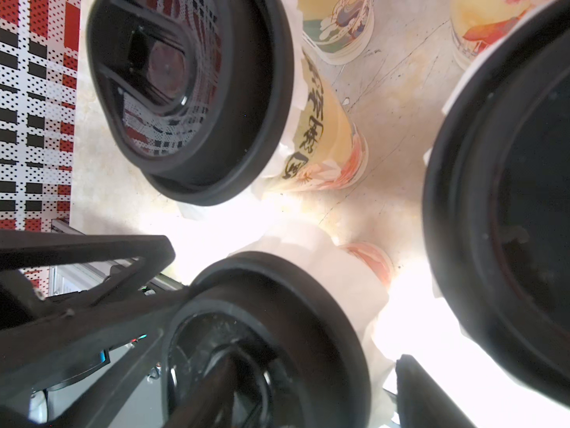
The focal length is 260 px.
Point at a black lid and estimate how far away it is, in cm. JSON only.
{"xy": [192, 65], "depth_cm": 8.1}
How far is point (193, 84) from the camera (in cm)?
8.2
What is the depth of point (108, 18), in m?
0.094
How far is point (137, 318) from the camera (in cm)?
9.6
